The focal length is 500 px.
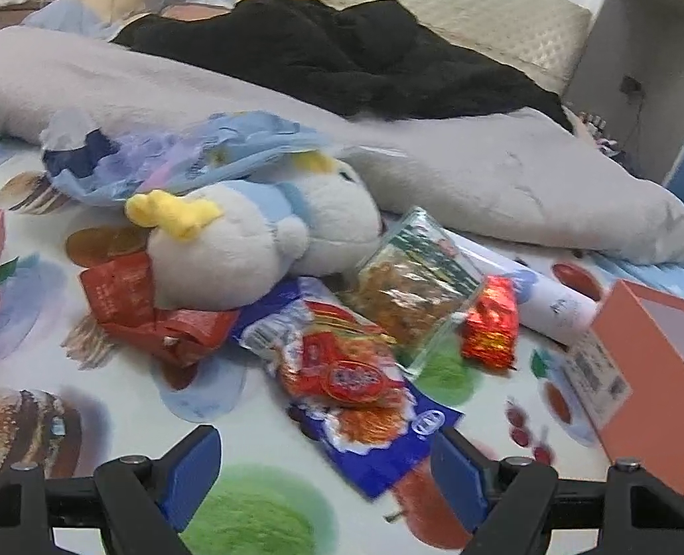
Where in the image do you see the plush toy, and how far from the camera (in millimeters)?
(255,229), 349 millimeters

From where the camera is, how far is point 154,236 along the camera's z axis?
0.353 meters

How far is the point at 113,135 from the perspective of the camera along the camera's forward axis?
50.7 cm

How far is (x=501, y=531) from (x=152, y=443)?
0.259m

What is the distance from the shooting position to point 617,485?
8.2 centimetres

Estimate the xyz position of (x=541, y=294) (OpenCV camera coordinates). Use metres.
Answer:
(0.208, 0.015, 0.490)

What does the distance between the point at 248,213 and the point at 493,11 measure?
186.3 cm

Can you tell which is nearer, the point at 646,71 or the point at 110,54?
the point at 110,54

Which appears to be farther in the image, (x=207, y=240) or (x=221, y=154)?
(x=221, y=154)

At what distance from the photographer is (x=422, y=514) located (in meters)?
0.293

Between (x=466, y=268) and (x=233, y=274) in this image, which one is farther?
(x=466, y=268)

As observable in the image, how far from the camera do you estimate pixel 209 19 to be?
2.244ft

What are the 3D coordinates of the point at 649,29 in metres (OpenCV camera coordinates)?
(1.434, -1.195, 1.778)

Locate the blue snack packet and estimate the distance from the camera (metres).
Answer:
(381, 435), 0.339 metres

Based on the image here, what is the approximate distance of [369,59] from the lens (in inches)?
30.77

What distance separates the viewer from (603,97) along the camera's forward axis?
2000 mm

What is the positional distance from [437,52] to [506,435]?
2.531ft

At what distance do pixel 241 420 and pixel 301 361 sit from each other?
6.0 cm

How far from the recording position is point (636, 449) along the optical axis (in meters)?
0.356
